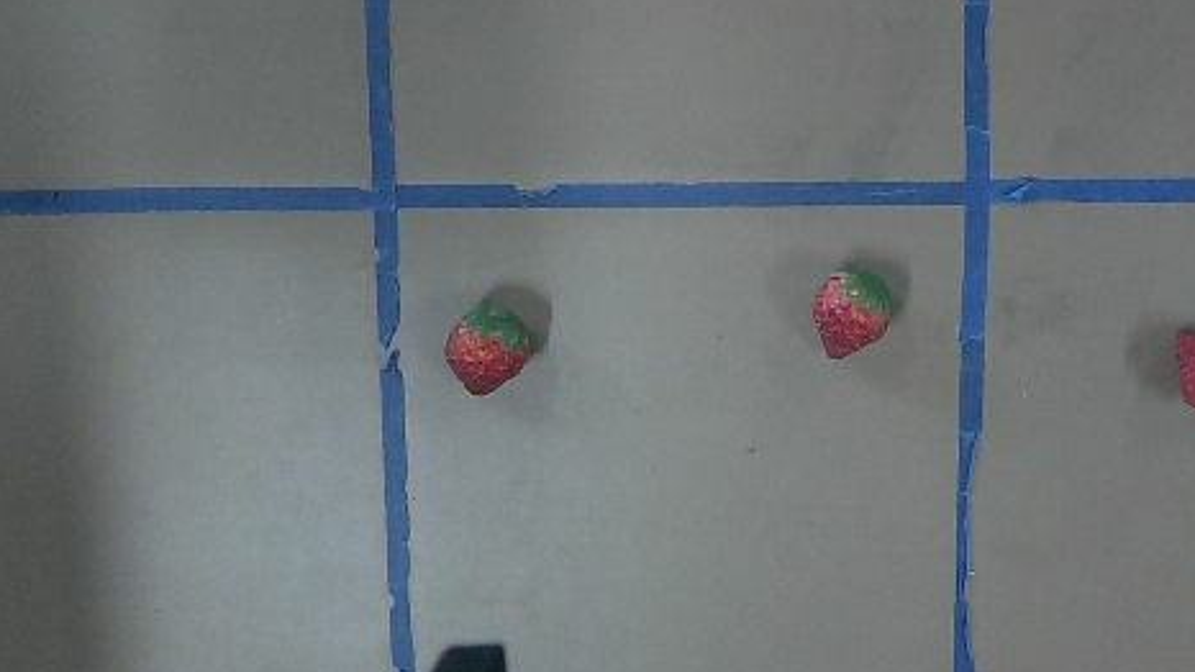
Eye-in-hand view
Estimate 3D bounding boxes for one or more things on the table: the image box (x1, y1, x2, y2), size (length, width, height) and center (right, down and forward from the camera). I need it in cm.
- red strawberry: [813, 272, 895, 359]; [3.2, 2.8, 2.8]; [10.1, -1.2, 47.0] cm
- red strawberry: [444, 303, 536, 395]; [3.2, 2.9, 2.9]; [-4.2, 0.3, 49.5] cm

